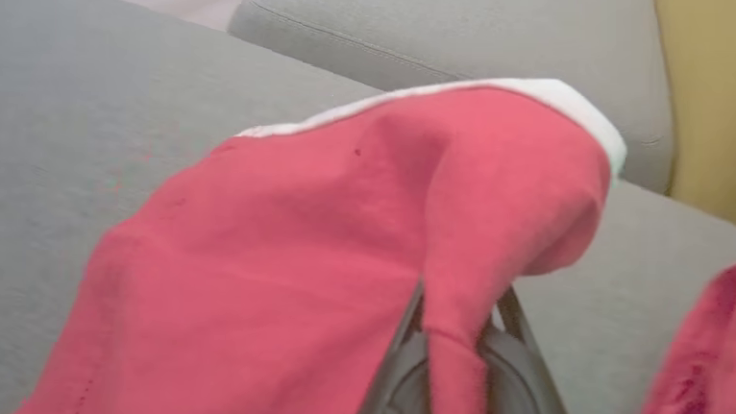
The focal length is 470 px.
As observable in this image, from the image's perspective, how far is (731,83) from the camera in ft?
1.484

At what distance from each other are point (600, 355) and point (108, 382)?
0.182 metres

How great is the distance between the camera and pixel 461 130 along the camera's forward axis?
103 mm

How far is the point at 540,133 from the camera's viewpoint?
0.343 feet

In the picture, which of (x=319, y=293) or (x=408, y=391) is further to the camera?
(x=319, y=293)

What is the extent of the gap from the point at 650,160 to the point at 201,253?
0.501 meters

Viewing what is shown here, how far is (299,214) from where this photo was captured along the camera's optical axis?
0.132 m

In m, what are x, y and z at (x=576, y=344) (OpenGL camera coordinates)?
(0.093, -0.062, -0.199)

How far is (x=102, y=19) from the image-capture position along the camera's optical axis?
0.406 meters

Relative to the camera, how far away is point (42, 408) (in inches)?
5.43

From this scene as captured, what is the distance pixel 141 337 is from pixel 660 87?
658 mm

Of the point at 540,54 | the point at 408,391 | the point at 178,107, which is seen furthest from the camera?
the point at 540,54

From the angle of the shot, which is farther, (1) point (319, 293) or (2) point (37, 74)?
(2) point (37, 74)

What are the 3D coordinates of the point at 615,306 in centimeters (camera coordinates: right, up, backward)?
(12.4, -5.0, -22.0)

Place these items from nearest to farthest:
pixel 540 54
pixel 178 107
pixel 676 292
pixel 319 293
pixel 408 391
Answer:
pixel 408 391 < pixel 319 293 < pixel 676 292 < pixel 178 107 < pixel 540 54

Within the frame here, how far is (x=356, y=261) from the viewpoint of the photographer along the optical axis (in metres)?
0.119

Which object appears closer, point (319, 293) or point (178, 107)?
point (319, 293)

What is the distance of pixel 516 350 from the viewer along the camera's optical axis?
7.1 cm

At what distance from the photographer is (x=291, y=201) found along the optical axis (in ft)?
0.439

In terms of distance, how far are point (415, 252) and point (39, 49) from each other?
34.4 cm

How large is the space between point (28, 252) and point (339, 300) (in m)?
0.166

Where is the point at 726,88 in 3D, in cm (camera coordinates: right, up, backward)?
(38.9, 13.2, -46.1)

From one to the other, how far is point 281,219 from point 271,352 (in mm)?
38
